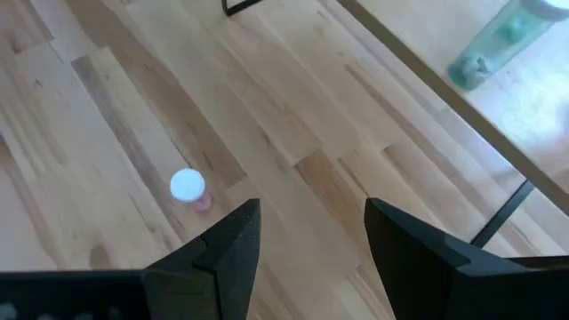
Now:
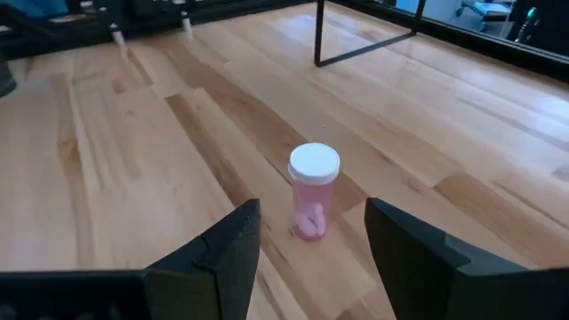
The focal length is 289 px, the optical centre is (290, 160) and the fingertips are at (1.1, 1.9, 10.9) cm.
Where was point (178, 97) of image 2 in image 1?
[85, 61]
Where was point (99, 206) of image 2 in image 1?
[40, 192]
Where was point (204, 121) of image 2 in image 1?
[115, 96]
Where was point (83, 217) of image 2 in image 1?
[30, 202]
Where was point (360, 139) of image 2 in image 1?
[251, 116]
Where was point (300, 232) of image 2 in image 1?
[193, 206]
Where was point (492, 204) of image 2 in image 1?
[331, 181]
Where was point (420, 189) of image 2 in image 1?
[285, 168]
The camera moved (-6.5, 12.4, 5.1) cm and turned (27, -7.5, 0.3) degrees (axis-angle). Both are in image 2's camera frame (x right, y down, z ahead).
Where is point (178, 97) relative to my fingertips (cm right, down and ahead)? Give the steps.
Same point in image 1: (85, 61)
Lens distortion: small
With the camera's turn undone = (85, 61) rotated by (-27, 7.5, -0.3) degrees = (144, 204)
Shift in y = 204 - 97 = 107 px
Pixels from centre = 204 - 160 = 44 px
Depth = (focal length * move down - pixels from centre * move ahead) / shift = (289 * 12.4 - 44 * 5.1) / 107 = (3583.6 - 224.4) / 107 = 3359.2 / 107 = 31.4 cm
Right of the camera = (x - centre x) * depth / focal length = (178 - 290) * 31.4 / 289 = -12.2 cm
Down from the camera = (y - centre y) * depth / focal length = (97 - 160) * 31.4 / 289 = -6.8 cm
From the fingertips = (right, down, depth) - fingertips = (-12.2, -6.8, 31.4) - (1.1, 1.9, 10.9) = (-13.3, -8.7, 20.5) cm
Between the fingers? no
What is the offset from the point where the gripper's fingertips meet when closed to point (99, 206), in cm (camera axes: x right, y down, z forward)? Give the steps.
Same point in image 1: (40, 192)
Lens distortion: small
With the camera's turn undone = (40, 192) rotated by (-27, 7.5, -0.3) degrees = (65, 339)
Shift in y = 339 - 206 = 133 px
Pixels from centre = 339 - 160 = 179 px
Depth = (focal length * move down - pixels from centre * move ahead) / shift = (289 * 12.4 - 179 * 5.1) / 133 = (3583.6 - 912.9) / 133 = 2670.7 / 133 = 20.1 cm
Right of the camera ~ -13.5 cm
Down from the camera ~ 3.3 cm
From the fingertips = (right, down, depth) - fingertips = (-13.5, 3.3, 20.1) - (1.1, 1.9, 10.9) = (-14.6, 1.4, 9.2) cm
Between the fingers? no
